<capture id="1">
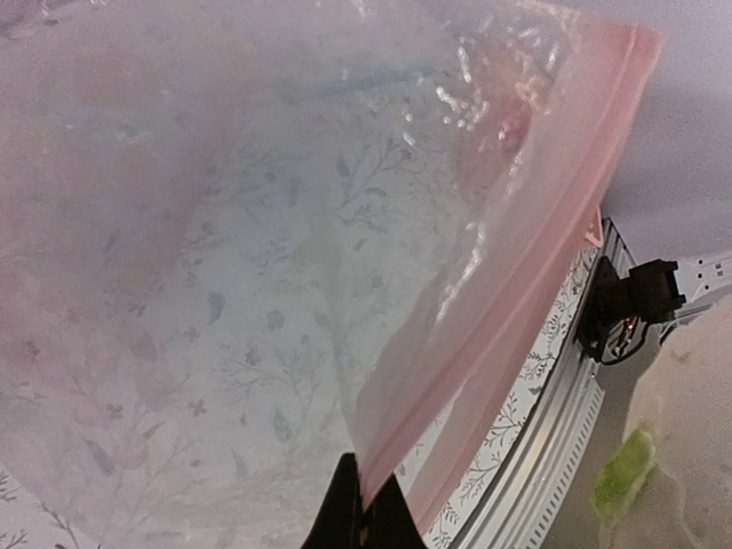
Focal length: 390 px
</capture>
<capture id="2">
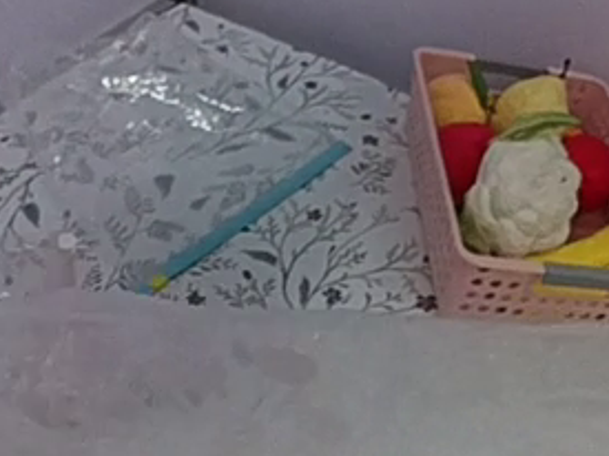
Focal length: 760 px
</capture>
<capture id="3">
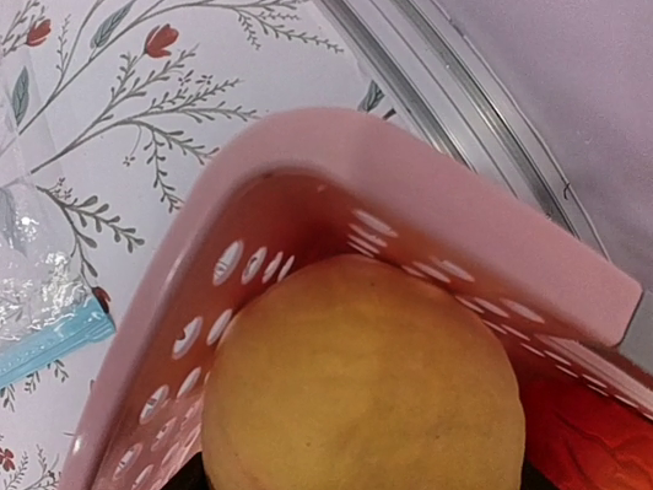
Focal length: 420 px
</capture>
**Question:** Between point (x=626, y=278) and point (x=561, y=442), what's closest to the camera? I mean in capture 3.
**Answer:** point (x=626, y=278)

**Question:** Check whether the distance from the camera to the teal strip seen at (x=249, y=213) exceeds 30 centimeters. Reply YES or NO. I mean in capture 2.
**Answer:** YES

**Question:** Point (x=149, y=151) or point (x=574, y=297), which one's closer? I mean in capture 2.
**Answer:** point (x=574, y=297)

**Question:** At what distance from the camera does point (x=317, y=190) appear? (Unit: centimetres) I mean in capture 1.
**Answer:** 36.0 centimeters

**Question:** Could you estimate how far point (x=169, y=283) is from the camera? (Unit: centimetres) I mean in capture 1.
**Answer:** 27.3 centimeters

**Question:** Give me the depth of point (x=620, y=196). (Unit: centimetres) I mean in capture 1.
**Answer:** 62.4 centimeters

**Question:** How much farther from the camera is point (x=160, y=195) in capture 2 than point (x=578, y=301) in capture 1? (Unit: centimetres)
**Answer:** 12.3 centimeters

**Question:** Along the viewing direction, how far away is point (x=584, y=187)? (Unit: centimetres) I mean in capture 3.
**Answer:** 15.8 centimeters

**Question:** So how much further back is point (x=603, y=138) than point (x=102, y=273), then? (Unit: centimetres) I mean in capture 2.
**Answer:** 13.8 centimeters

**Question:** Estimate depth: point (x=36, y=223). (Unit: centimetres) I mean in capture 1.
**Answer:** 22.9 centimeters

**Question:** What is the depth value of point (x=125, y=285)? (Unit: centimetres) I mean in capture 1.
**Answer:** 25.5 centimeters

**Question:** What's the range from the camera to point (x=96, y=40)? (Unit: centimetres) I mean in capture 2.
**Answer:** 82.2 centimeters

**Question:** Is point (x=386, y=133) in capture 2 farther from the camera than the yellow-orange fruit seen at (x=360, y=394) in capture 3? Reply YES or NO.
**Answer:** YES

